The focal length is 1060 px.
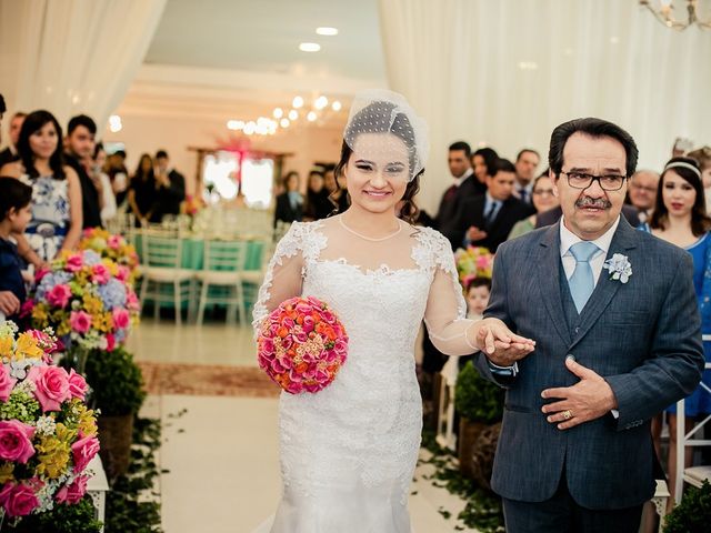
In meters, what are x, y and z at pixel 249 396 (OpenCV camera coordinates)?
(-0.90, 1.11, 9.02)

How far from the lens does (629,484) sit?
309 cm

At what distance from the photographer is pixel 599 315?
10.0 ft

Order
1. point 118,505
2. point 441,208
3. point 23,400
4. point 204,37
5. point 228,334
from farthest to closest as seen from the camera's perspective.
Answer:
point 204,37
point 228,334
point 441,208
point 118,505
point 23,400

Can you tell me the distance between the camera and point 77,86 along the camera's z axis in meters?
8.47

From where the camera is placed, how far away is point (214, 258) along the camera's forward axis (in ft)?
43.4

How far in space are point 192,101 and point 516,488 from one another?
77.6ft

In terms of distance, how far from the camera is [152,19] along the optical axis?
8695mm

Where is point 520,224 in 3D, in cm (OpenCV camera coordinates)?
(116, -29, 745)

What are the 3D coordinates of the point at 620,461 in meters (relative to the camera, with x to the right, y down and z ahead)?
(0.77, 0.57, 3.08)

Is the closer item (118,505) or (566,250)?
(566,250)

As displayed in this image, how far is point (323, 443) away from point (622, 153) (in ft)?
4.40

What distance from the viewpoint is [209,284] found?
13695 millimetres

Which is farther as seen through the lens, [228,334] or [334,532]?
[228,334]

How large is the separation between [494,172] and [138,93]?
57.1 ft

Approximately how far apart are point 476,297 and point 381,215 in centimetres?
311

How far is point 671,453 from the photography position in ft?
15.8

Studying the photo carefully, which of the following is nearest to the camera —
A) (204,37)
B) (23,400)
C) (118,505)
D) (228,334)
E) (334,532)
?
(23,400)

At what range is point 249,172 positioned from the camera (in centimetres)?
3328

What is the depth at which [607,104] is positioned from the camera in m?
9.16

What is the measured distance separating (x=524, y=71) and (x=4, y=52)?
4475mm

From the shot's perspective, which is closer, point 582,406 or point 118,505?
point 582,406

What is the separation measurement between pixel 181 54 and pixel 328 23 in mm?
5206
